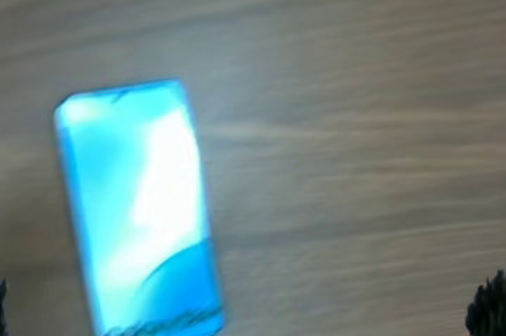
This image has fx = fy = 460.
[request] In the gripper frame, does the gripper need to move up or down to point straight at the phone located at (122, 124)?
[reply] down
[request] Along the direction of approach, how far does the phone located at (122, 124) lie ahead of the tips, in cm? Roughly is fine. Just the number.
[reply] 19
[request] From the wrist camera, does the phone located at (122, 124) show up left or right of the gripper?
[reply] left
